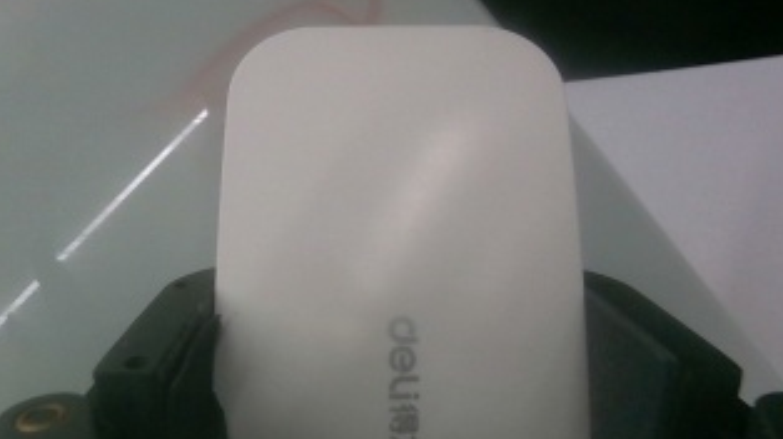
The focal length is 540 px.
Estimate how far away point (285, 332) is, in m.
0.091
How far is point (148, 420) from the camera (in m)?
0.070
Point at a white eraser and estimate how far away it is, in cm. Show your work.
Pixel: (397, 308)
Edges: (218, 299), (582, 299)
Apparent span = 582 − 218 = 364 px
True span ≈ 6.1 cm
Depth = focal length × true span / apparent span = 540 × 6.1 / 364 = 9.0 cm
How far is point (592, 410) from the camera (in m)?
0.090
